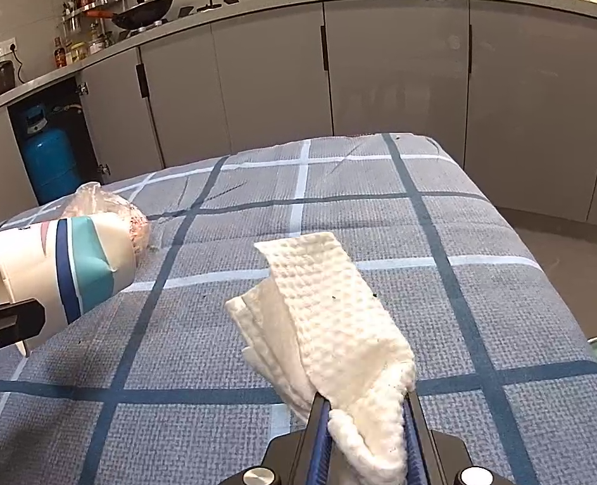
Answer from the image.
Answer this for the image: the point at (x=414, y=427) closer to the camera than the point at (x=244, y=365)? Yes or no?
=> yes
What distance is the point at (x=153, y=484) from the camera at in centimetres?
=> 14.8 cm
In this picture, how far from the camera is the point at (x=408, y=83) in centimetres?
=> 106.3 cm
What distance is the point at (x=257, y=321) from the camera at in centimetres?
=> 13.3 cm
